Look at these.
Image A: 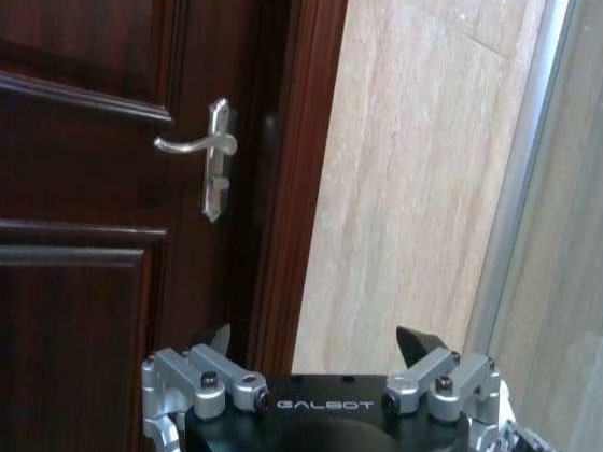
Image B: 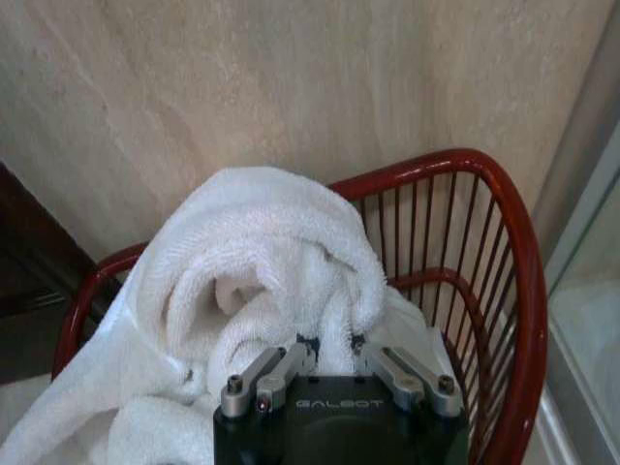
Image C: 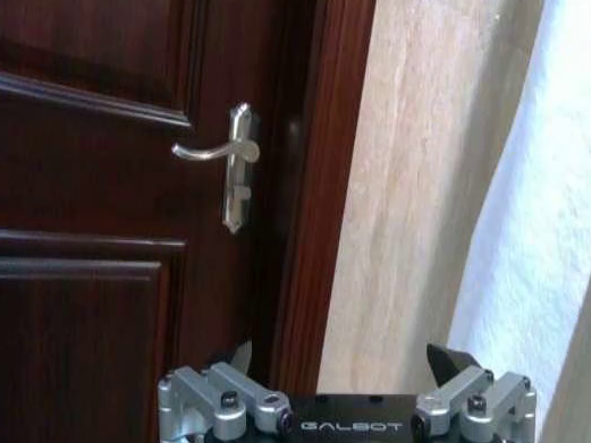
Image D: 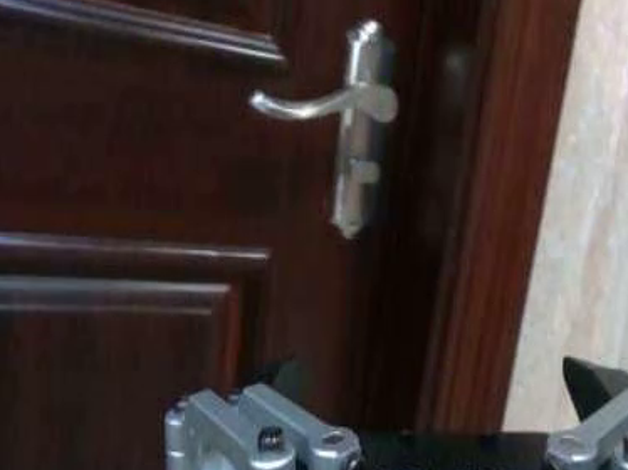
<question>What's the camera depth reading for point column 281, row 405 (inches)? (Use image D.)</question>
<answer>6.0 in</answer>
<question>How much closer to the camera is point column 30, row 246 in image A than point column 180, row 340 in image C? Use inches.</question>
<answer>4.9 in</answer>
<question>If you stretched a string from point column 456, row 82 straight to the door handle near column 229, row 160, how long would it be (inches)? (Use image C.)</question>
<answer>15.0 in</answer>
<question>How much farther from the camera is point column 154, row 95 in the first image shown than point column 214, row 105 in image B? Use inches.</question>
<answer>10.3 in</answer>
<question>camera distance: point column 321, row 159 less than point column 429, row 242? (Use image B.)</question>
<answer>yes</answer>
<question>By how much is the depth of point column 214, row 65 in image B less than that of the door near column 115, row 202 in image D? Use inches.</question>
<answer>9.6 in</answer>
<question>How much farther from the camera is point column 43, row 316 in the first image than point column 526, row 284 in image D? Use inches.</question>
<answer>2.8 in</answer>
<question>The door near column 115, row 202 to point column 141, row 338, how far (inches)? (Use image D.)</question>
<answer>3.7 in</answer>
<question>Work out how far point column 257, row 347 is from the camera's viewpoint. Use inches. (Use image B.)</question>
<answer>6.8 in</answer>
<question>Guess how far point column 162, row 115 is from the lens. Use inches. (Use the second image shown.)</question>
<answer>9.8 in</answer>
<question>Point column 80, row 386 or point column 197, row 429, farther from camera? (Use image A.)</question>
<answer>point column 80, row 386</answer>
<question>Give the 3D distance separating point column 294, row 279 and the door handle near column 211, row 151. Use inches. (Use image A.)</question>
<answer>7.9 in</answer>
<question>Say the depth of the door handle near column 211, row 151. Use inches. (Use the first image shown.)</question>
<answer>21.6 in</answer>
